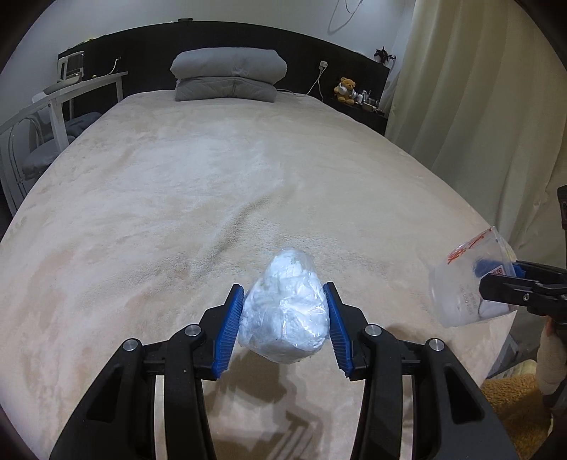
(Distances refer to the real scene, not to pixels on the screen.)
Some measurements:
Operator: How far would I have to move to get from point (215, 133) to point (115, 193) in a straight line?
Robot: About 0.356 meters
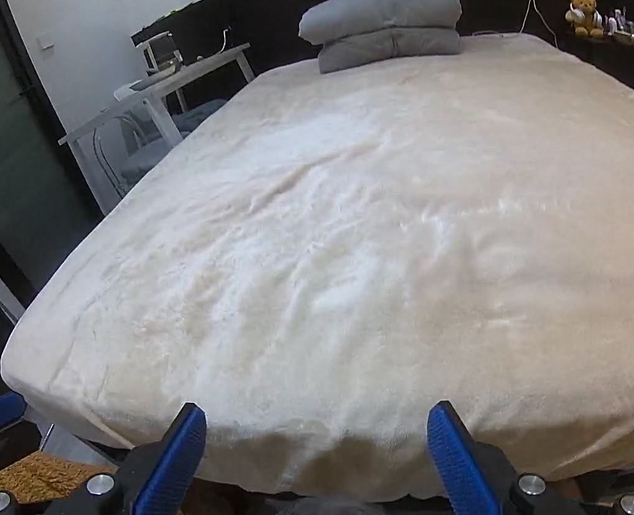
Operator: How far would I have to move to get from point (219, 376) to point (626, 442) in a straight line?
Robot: About 0.422 meters
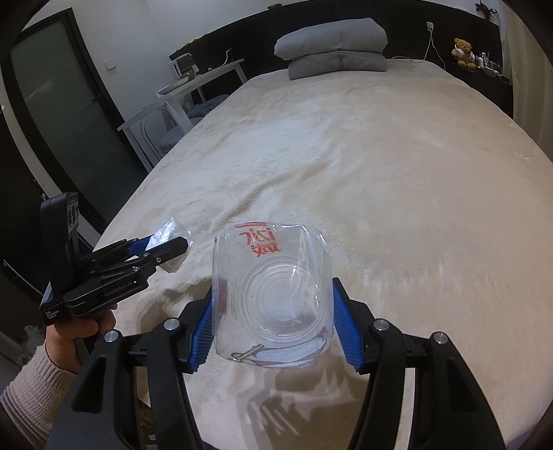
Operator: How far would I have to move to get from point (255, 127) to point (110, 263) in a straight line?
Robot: About 0.606 meters
